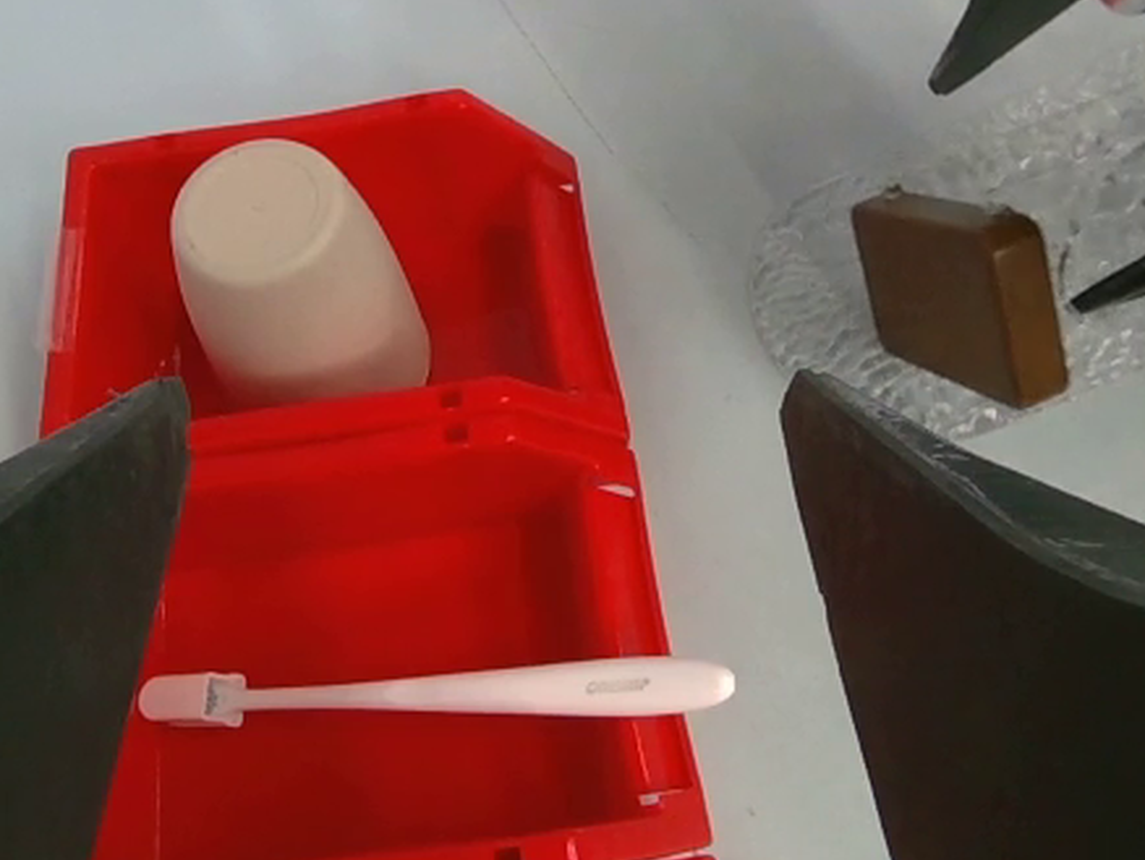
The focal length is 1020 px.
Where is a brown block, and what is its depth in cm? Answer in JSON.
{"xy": [955, 270], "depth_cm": 32.0}
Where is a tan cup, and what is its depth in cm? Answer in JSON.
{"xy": [294, 283], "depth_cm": 32.0}
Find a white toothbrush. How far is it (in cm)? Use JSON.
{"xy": [626, 686], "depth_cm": 27.6}
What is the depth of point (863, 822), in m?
0.308
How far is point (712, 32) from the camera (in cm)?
46.2
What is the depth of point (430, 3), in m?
0.479
